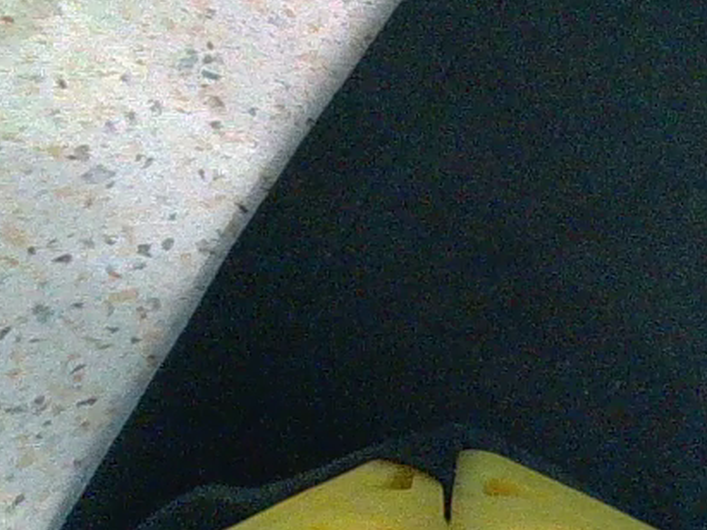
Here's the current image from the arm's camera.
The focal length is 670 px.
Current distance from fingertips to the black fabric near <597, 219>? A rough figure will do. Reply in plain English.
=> Measured from the fingertips, the black fabric near <597, 219> is 12 centimeters away.
